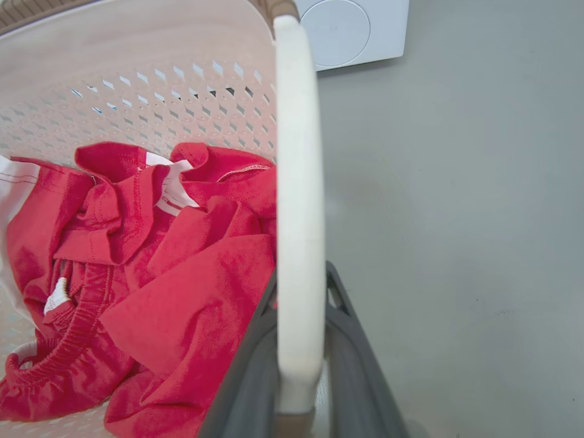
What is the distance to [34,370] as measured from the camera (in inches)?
6.78

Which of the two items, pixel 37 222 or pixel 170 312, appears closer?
pixel 170 312

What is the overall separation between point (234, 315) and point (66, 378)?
13.3cm

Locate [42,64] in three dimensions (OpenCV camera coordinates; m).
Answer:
(-0.123, -0.076, 0.154)

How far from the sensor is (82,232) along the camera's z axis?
199 mm

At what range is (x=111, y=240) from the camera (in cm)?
19.8

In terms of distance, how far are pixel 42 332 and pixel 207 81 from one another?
0.618 feet

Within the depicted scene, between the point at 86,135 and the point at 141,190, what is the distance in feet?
0.147

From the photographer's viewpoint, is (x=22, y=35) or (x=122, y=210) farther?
(x=122, y=210)

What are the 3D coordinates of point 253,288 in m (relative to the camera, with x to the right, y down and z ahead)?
(-0.018, 0.033, 0.141)

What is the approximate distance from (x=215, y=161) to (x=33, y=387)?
175 millimetres

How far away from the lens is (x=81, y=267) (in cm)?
19.7

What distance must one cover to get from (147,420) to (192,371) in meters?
0.046

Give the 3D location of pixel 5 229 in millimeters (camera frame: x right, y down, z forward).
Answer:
(-188, 7, 198)

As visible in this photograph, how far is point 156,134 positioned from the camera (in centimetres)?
18.8

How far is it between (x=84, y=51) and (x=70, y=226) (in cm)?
11.2

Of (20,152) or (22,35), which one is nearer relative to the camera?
(22,35)

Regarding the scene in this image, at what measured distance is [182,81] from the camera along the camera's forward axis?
156 mm

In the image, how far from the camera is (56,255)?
0.197 metres

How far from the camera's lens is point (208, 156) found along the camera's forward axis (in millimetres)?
177

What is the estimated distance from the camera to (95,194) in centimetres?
20.3
